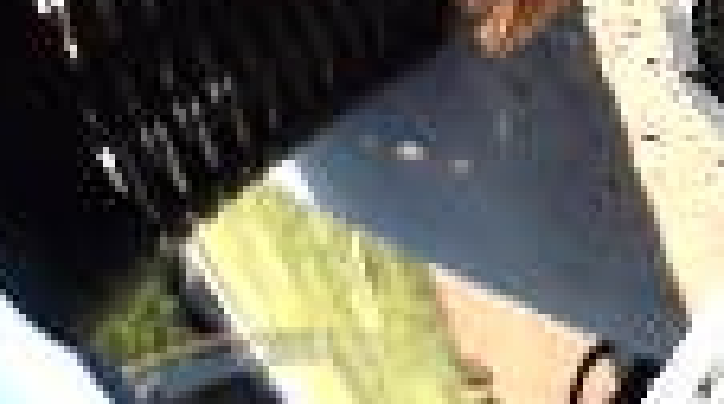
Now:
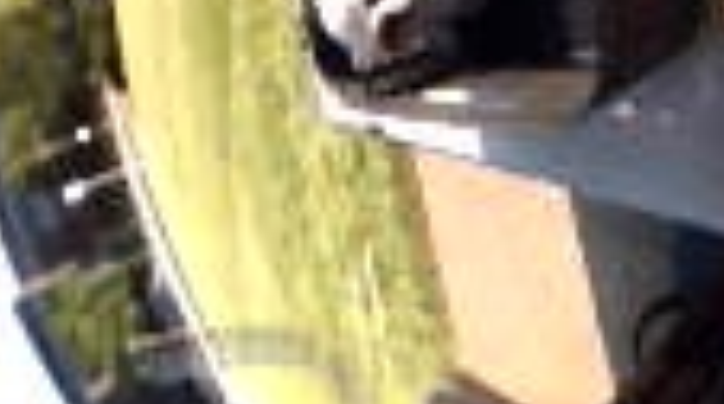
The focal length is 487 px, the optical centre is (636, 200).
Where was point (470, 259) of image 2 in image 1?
hidden
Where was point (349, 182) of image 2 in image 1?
hidden
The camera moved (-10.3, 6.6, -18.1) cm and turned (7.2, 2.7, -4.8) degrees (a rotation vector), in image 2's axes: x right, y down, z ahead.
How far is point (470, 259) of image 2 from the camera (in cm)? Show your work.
In image 1: hidden, so can't triangulate
Estimated depth ≈ 156.6 cm
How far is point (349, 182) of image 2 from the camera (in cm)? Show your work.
In image 1: hidden, so can't triangulate
Estimated depth ≈ 180.6 cm
